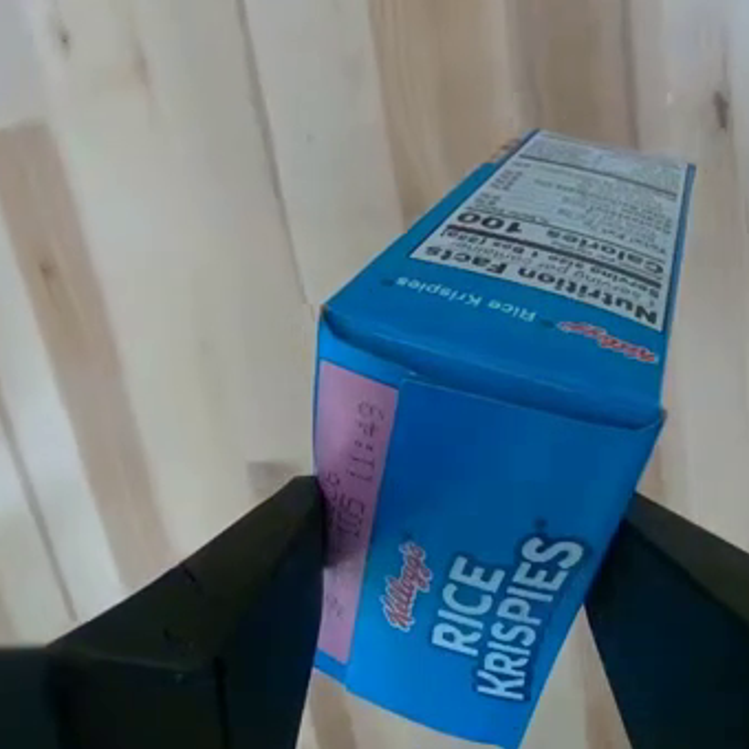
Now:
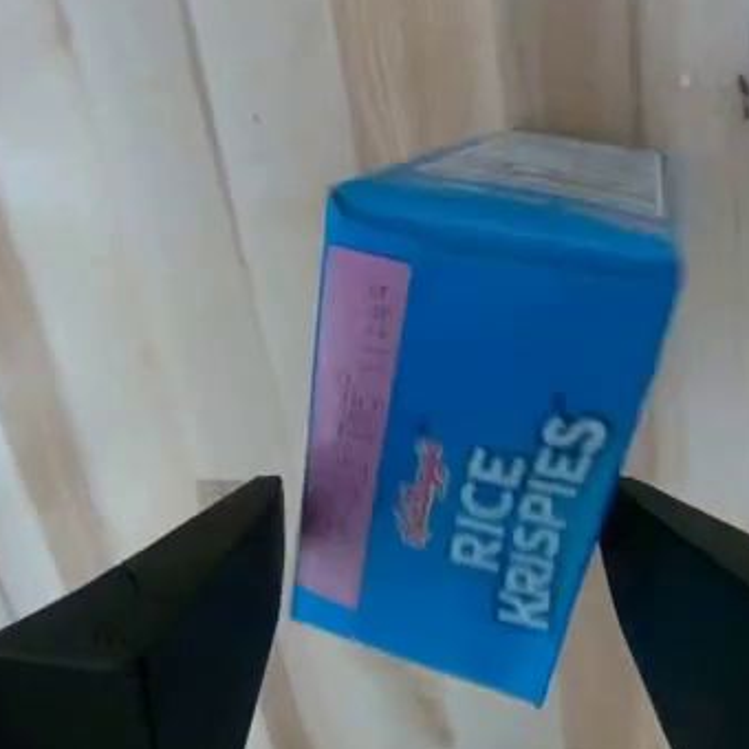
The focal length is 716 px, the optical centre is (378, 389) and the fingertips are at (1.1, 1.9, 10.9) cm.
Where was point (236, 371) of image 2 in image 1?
[286, 363]
